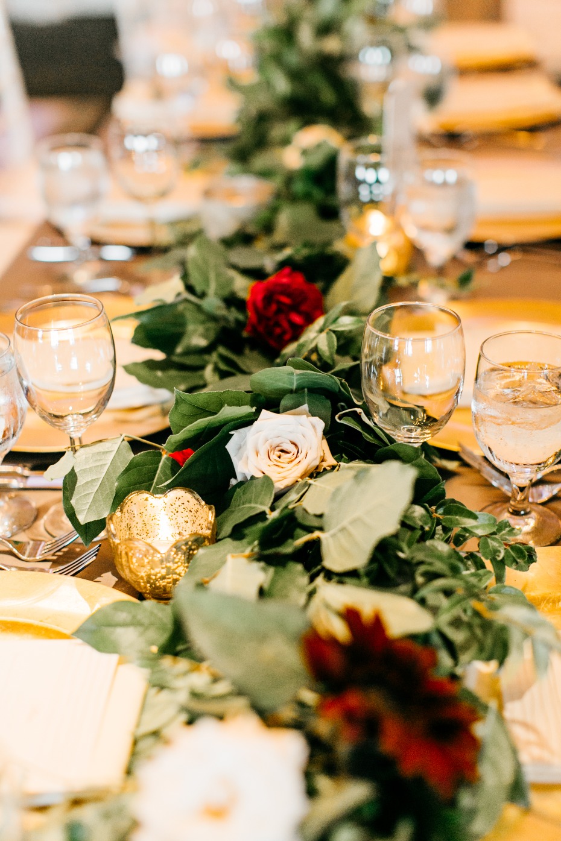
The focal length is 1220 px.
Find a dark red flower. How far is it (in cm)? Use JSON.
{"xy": [396, 703], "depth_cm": 63.6}
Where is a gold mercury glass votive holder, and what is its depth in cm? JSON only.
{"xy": [159, 538], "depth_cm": 82.8}
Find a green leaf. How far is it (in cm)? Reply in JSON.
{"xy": [248, 642], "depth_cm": 64.3}
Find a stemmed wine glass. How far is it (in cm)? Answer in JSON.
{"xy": [66, 363], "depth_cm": 93.0}
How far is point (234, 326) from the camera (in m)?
1.074
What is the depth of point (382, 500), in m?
0.728
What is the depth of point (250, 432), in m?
0.831
